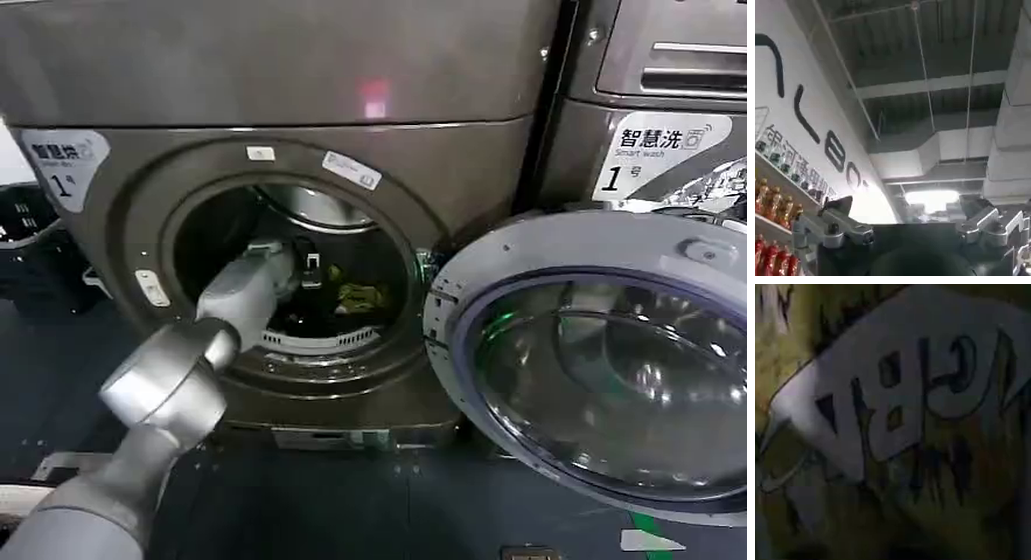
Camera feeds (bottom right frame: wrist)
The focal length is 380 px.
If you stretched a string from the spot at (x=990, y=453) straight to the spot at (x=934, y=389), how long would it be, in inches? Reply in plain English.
A straight line from the spot at (x=990, y=453) to the spot at (x=934, y=389) would be 1.5 inches long.
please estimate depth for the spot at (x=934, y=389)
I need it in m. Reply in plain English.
The camera sees the spot at (x=934, y=389) at a depth of 0.173 meters.
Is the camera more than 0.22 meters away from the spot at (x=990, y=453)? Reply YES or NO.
NO.
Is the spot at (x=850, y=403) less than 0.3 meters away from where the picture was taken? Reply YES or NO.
YES.
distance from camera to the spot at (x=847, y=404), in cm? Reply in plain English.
The camera is separated from the spot at (x=847, y=404) by 17.1 centimeters.
